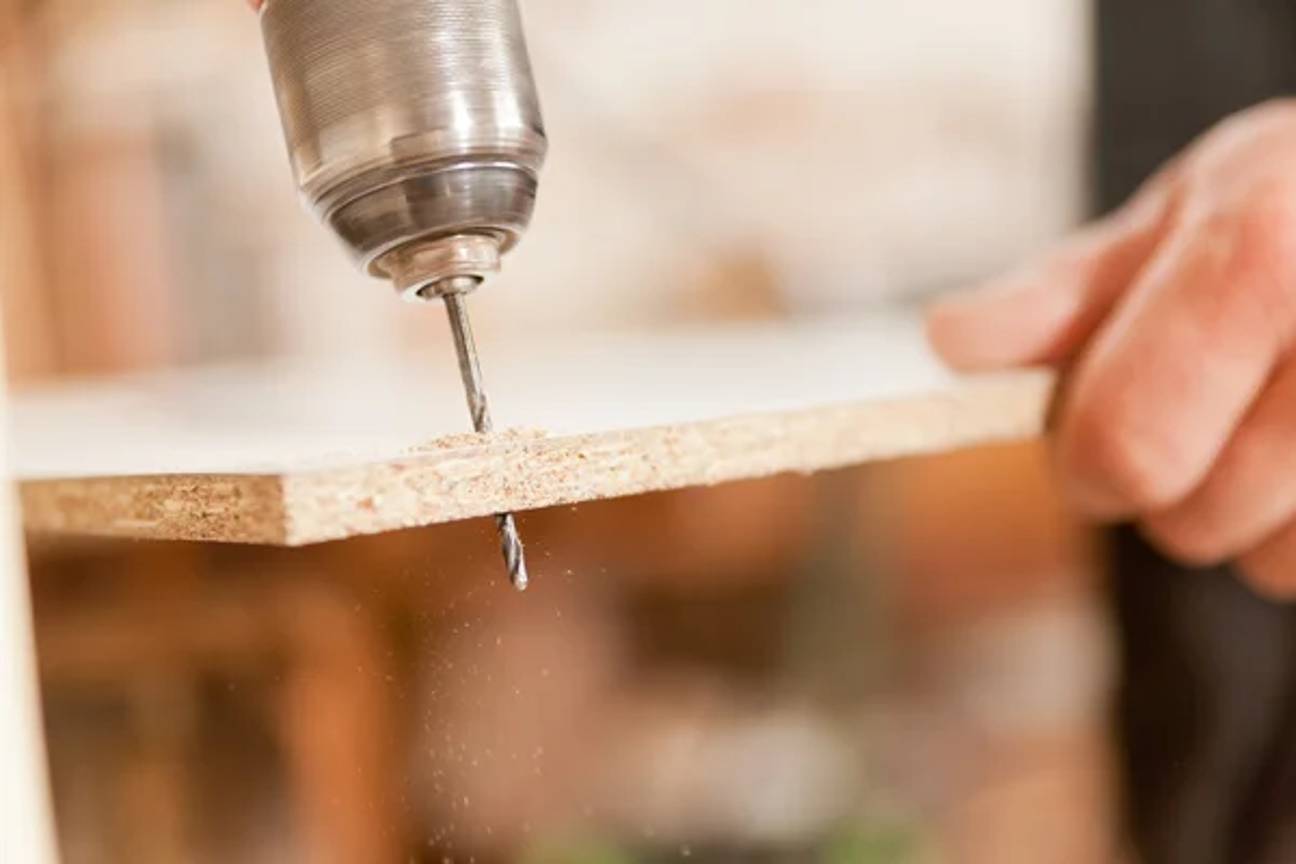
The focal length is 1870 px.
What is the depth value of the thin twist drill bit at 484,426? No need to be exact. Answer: Maybe 42 centimeters.
